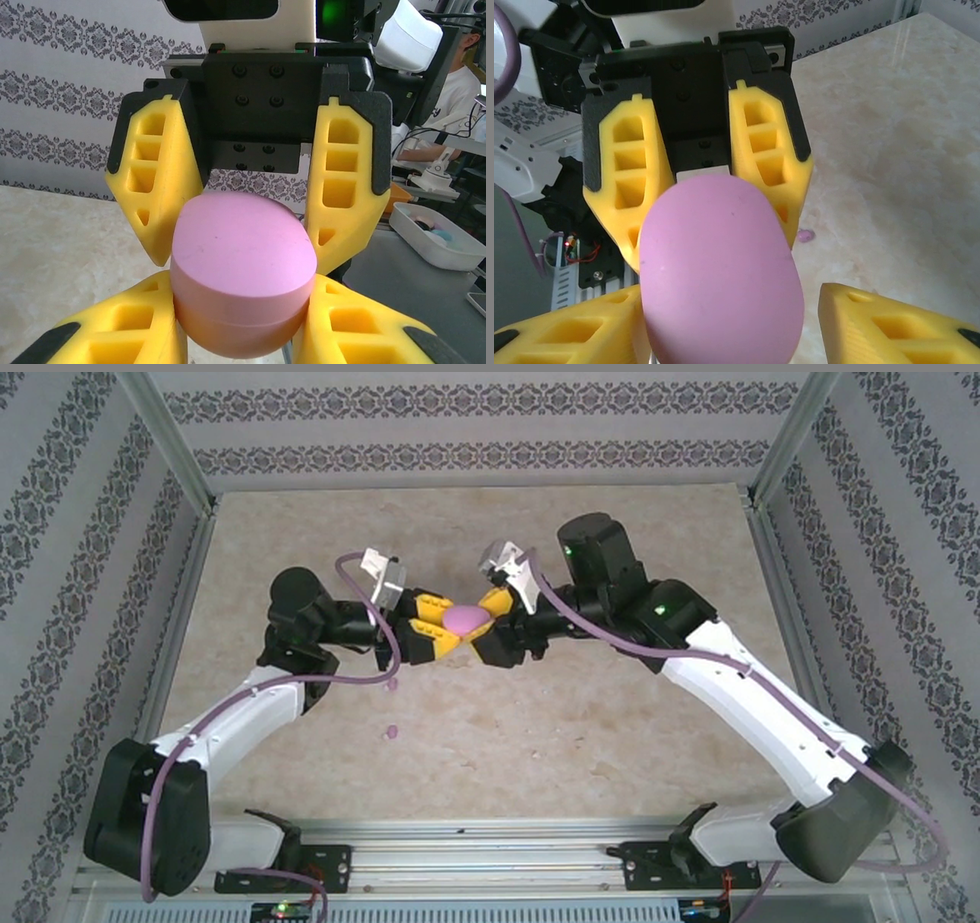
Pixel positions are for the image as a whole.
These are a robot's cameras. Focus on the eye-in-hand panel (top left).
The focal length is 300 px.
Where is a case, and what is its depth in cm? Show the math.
Pixel: (243, 265)
Edges: (170, 264), (312, 286)
Size in the image = √((312 - 170)² + (286 - 264)²) = 144 px
True size ≈ 3.6 cm
Depth = focal length × true size / size in the image = 300 × 3.6 / 144 = 7.5 cm
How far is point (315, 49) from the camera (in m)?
0.131
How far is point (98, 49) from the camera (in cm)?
63.1
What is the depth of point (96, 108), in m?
0.683
